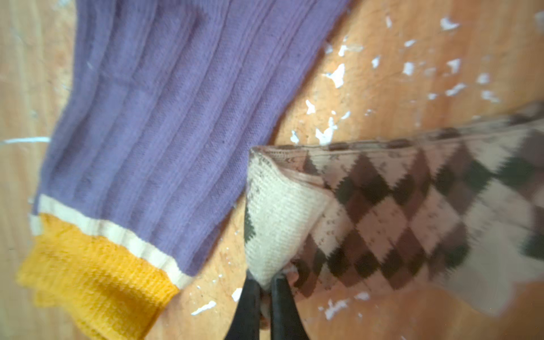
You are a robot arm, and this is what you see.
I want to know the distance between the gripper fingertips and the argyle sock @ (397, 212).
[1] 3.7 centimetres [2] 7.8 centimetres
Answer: 2
